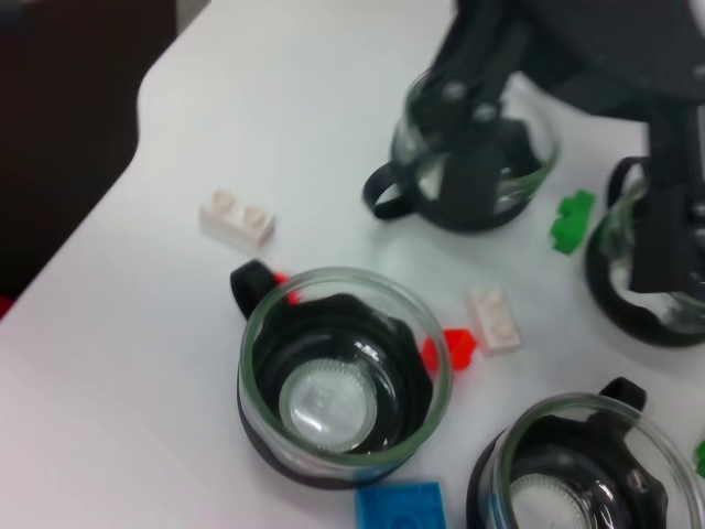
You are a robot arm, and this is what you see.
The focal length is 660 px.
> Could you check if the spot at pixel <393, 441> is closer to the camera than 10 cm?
No
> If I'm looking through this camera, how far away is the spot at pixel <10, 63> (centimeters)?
Roughly 67.8 cm
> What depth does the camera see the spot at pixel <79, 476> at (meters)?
Roughly 0.240 m
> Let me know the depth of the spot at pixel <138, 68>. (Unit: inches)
Roughly 30.6 in
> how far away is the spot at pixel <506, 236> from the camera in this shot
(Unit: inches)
Roughly 13.2 in
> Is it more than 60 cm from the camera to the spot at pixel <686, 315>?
No
